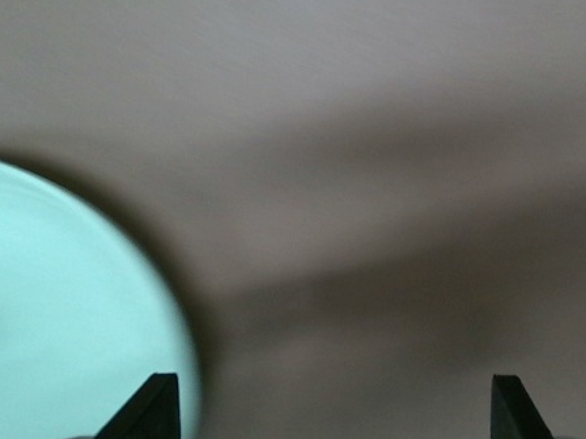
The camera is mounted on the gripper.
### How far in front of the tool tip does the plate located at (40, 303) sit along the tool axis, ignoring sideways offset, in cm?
approximately 7.9 centimetres

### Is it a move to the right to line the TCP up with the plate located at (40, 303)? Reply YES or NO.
NO

